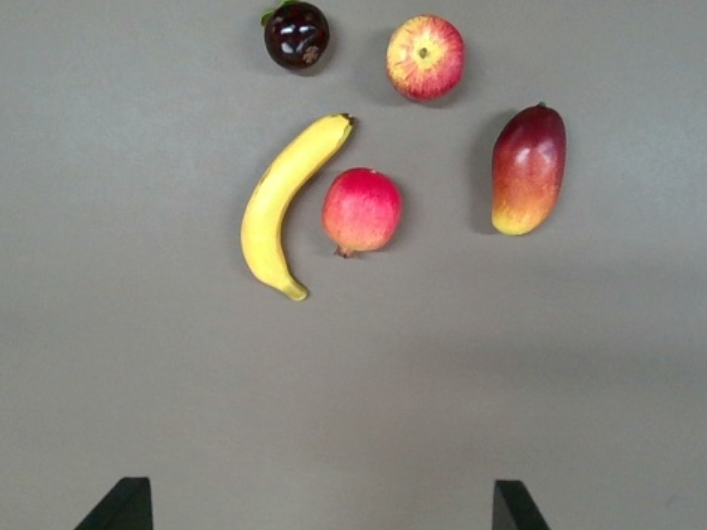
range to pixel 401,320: 0.613m
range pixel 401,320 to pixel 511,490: 0.468m
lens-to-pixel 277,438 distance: 0.637m
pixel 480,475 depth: 0.634m
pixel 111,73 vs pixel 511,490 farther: pixel 111,73
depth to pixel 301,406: 0.631m
